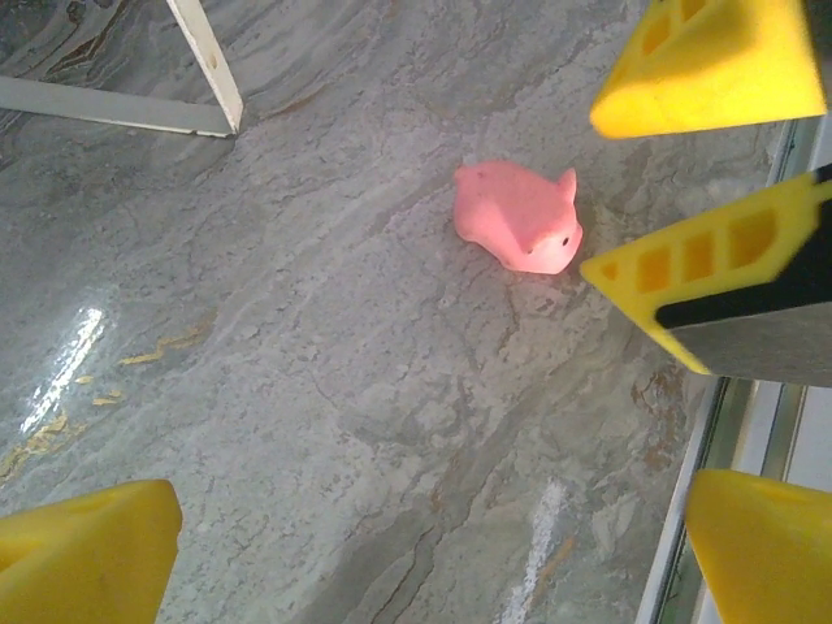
Range to the pink toy near (515, 213)? Answer: The depth is 16.3 cm.
lateral offset of the pink toy near (515, 213) from the gripper fingers? Answer: 2.7 cm right, roughly.
Is the pink toy near (515, 213) higher or lower than the gripper's aim point in the wrist camera, and by what distance? Answer: That's 3.0 cm up, gripper frame.
